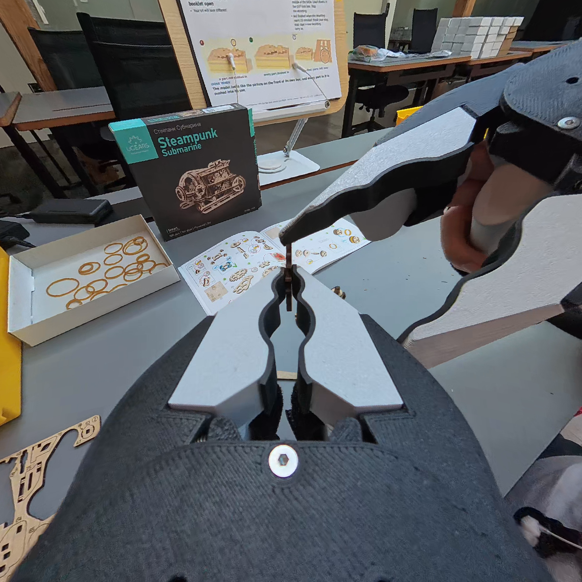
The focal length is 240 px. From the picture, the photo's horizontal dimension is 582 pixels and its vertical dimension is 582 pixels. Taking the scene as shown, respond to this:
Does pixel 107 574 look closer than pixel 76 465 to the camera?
Yes

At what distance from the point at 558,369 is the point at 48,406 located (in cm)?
54.2

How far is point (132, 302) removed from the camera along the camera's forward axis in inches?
13.40

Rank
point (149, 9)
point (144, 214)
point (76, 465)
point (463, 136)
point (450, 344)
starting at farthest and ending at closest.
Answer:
point (149, 9)
point (144, 214)
point (76, 465)
point (463, 136)
point (450, 344)

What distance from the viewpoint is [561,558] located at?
0.183 meters

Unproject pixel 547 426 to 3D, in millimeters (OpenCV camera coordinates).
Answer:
(242, 128, 230)

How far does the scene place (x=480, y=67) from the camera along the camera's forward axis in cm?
250.7

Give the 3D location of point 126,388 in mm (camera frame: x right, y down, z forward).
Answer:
(-176, 104, 261)

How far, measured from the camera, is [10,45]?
264.8 centimetres

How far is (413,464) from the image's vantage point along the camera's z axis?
0.049 meters

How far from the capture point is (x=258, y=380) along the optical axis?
7.1cm

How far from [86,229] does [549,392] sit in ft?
2.364

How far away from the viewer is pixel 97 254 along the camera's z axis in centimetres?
40.9

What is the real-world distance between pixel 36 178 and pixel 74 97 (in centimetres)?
158.9

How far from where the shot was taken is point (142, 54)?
0.923 metres

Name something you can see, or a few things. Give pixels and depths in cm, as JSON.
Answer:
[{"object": "open booklet", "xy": [271, 261], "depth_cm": 37.0}, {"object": "kit box", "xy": [192, 170], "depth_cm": 38.1}, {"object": "small wooden gear", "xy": [289, 261], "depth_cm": 13.7}]

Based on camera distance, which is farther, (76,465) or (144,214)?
(144,214)

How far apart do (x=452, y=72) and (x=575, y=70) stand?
129.31 inches
